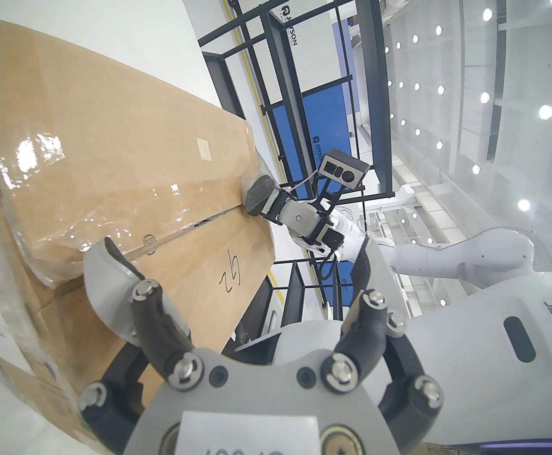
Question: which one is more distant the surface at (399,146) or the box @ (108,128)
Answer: The surface at (399,146).

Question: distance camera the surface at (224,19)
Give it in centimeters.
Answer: 197.7 centimeters.

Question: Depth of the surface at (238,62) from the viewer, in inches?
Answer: 90.7 inches.

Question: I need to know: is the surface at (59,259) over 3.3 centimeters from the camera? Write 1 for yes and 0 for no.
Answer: 1

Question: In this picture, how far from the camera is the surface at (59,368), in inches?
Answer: 3.1 inches.

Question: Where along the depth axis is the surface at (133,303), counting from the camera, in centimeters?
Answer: 7.5 centimeters.

